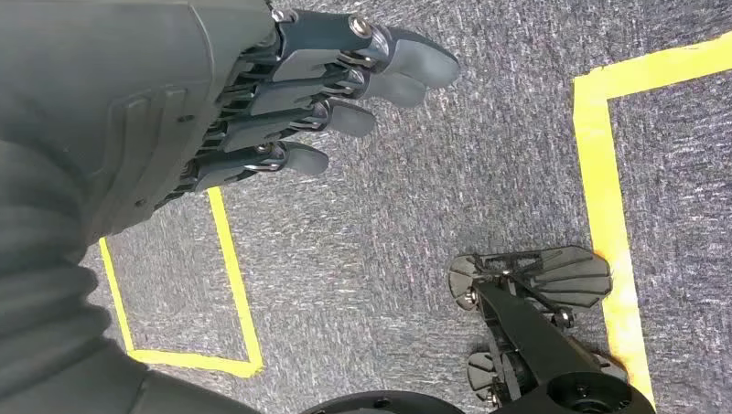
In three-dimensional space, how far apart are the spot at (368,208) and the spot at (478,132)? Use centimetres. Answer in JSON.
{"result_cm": 22.8}
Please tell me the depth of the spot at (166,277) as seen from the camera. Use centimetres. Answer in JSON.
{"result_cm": 98.5}
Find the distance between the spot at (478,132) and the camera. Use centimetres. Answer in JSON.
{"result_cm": 59.2}
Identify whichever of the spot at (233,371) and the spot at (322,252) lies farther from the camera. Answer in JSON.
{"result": "spot at (233,371)"}
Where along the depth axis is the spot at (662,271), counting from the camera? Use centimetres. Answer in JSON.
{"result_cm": 52.1}
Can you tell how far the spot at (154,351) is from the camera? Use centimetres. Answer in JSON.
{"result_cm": 107.2}
